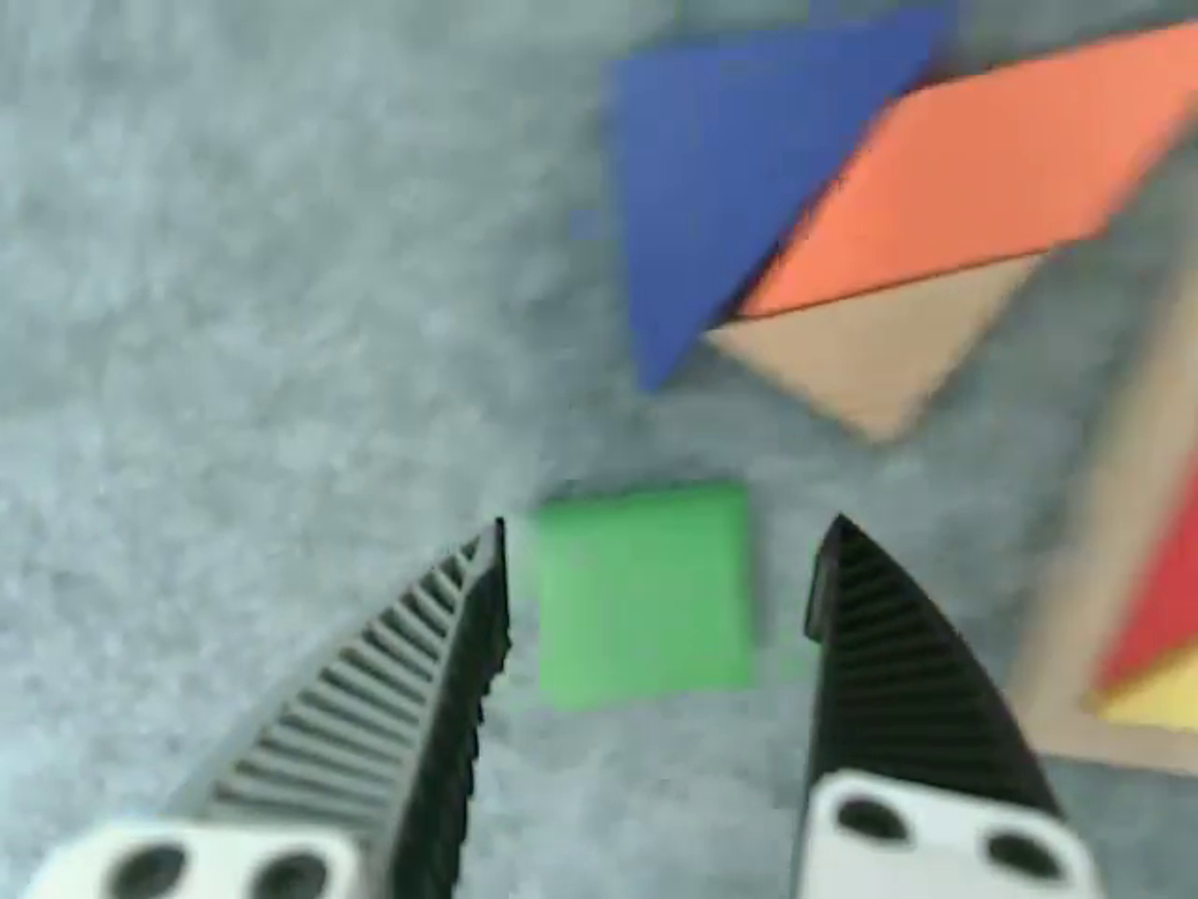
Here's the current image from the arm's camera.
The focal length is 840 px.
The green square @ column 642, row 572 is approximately 3.5 centimeters in width.
